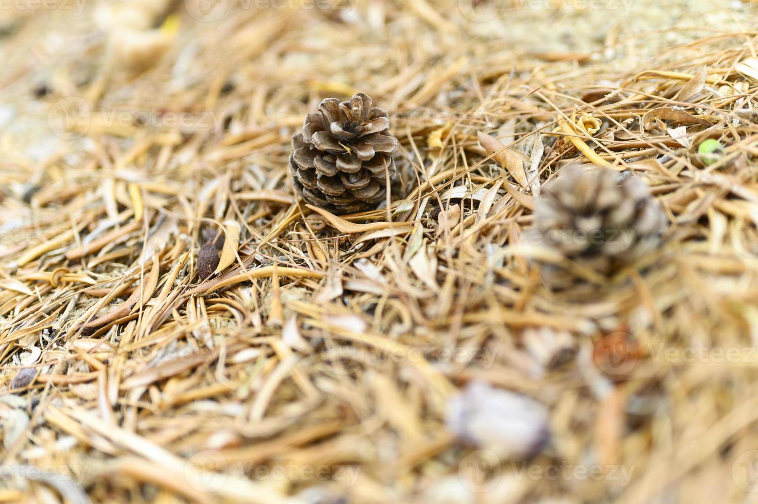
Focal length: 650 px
(1) camera to the brown pine cone in focus at [344, 156] distance pls
Solution: 27.5 cm or so.
(2) camera to the point at [562, 314] distance pls
Solution: 21.3 cm or so.
(3) camera to the point at [584, 3] distance pls
Solution: 37.0 cm or so.
